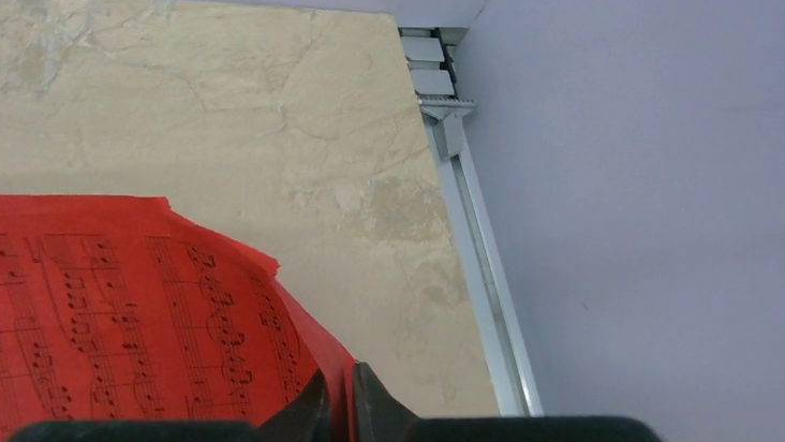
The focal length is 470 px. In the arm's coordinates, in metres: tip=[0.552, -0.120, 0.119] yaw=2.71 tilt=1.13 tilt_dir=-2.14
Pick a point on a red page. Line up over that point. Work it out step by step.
Red page: at (83, 309)
Spot straight below the gripper: (292, 400)
Offset right in the image ≈ -0.099 m
Offset up in the image ≈ 0.037 m
Image right, in the arm's axes = (cos(yaw), sin(yaw)) = (cos(2.71), sin(2.71)) = (-0.908, 0.418)
Image up, in the arm's axes = (-sin(yaw), cos(yaw)) = (-0.418, -0.908)
Move = offset right · image right + offset up · image up = -0.099 · (-0.908, 0.418) + 0.037 · (-0.418, -0.908) = (0.074, -0.075) m
Target = tip + move = (0.552, -0.120) + (0.074, -0.075) = (0.626, -0.195) m
Distance to move = √(0.074² + (-0.075)²) = 0.105 m
Already lined up (within 0.02 m)? 0.105 ≥ 0.02, so no
